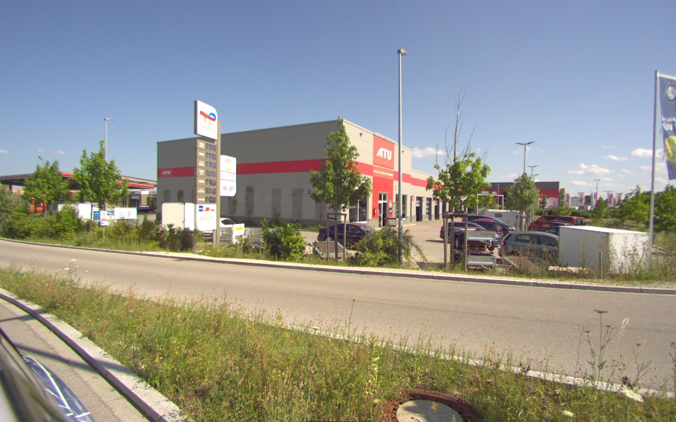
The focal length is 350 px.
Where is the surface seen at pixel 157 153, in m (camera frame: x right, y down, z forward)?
(-20.65, -6.41, 41.37)

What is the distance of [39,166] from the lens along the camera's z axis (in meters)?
23.8

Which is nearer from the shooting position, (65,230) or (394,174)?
(65,230)

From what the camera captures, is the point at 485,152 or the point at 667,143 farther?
the point at 667,143

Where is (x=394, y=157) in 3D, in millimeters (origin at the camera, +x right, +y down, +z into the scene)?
(6721, -5553, 38521)

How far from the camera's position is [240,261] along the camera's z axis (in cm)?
1126

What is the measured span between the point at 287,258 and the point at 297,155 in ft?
63.0

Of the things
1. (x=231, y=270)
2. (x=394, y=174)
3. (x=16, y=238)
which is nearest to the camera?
(x=231, y=270)

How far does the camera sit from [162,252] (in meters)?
14.7

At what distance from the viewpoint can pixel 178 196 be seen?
3913 cm

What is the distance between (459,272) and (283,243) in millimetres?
6182

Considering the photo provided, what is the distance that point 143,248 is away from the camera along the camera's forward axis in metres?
14.9

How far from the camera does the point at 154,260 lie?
1227cm

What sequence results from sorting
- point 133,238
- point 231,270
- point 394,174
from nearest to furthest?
point 231,270, point 133,238, point 394,174

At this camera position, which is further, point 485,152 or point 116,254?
point 116,254

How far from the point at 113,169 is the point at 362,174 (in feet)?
50.3

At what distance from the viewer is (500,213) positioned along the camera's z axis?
133 ft

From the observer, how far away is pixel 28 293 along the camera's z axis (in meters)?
6.09

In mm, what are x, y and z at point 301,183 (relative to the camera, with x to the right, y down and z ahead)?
(-2699, -2254, 30663)

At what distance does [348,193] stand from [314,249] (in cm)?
471

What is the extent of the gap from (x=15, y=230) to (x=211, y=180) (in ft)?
54.3

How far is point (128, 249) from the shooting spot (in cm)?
1513

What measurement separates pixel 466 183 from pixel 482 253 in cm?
500
